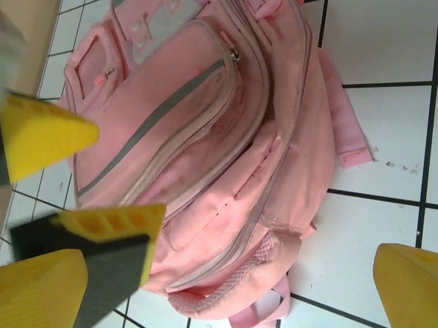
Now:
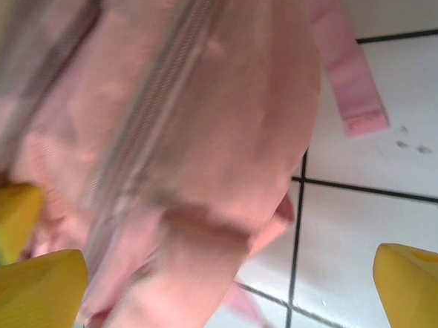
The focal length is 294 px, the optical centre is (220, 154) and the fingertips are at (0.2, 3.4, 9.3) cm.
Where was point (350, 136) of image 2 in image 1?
[344, 166]
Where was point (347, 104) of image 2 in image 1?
[341, 142]
